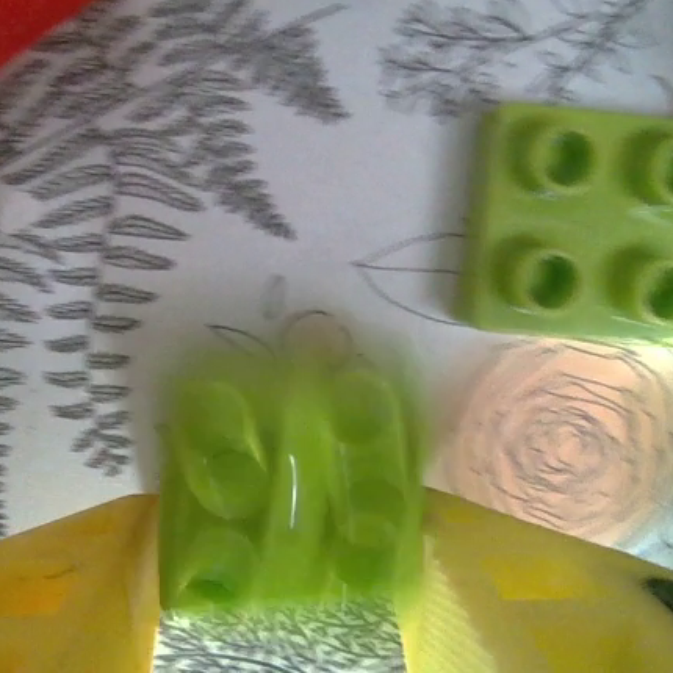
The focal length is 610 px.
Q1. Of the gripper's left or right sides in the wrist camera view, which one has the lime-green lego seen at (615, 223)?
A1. right

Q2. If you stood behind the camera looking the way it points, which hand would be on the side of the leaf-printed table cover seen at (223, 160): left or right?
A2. left

